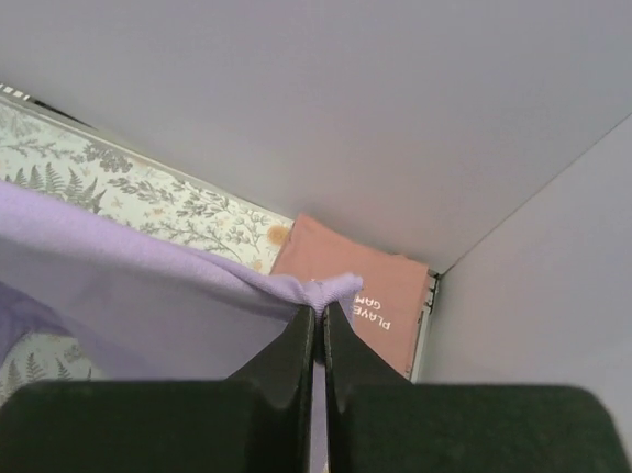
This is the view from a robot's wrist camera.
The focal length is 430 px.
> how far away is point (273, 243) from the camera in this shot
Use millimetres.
The depth is 700 mm.
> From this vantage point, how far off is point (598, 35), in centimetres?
It's roughly 39.0 cm from the lens.
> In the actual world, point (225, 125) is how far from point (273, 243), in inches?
My estimate is 7.6 in.
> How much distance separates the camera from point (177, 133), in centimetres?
Roughly 67.6 cm from the viewpoint.
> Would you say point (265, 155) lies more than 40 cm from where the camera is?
Yes
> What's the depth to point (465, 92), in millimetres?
I'd say 474 mm.
